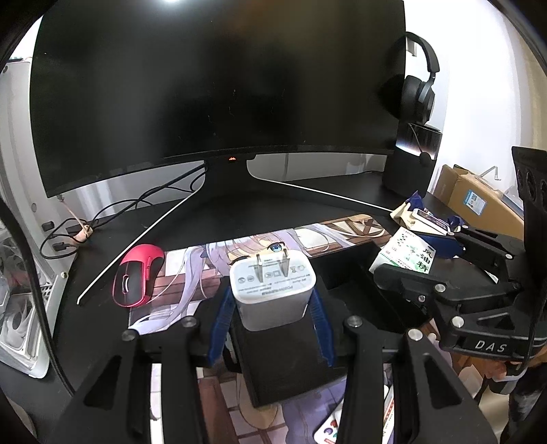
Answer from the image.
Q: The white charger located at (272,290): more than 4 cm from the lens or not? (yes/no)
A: yes
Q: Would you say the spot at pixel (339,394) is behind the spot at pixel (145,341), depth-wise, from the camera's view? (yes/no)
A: yes
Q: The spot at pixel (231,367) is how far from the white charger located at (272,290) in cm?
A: 8.9
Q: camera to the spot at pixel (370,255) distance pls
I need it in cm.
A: 23.0
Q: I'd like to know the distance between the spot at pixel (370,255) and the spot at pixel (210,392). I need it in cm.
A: 23.1
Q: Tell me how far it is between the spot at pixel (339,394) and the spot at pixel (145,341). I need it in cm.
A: 18.5
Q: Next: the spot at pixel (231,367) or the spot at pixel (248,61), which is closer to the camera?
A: spot at pixel (231,367)
